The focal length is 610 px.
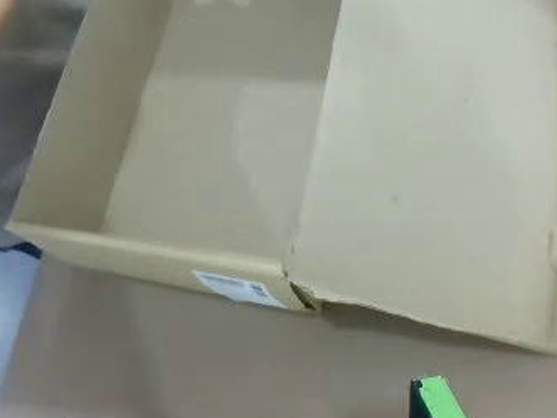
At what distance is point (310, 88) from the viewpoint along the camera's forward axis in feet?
1.740

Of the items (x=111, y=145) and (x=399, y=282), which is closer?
(x=399, y=282)

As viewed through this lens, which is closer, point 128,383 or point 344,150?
point 344,150

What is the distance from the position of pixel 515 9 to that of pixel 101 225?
1.324 feet

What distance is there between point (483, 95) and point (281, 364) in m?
0.251

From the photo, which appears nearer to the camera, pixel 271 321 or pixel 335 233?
pixel 335 233

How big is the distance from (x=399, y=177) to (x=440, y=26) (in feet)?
0.424

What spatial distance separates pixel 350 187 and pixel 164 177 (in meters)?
0.214

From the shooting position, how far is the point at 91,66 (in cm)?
48.4

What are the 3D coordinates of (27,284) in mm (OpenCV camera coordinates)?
(-727, 219, 1669)

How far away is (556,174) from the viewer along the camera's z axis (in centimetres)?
44.6

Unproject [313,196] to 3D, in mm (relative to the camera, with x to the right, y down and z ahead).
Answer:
(21, -8, 364)

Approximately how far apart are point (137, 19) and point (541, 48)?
1.182ft

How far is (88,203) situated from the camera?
506 millimetres

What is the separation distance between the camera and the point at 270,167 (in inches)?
20.14

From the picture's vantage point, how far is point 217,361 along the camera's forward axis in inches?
18.34

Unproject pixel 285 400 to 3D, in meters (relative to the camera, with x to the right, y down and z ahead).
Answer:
(0.007, 0.143, 0.444)

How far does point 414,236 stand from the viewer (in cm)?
38.5

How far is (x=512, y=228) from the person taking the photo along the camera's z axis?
41.6 centimetres

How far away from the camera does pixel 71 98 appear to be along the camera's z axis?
0.464m

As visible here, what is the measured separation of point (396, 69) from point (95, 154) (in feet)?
0.861
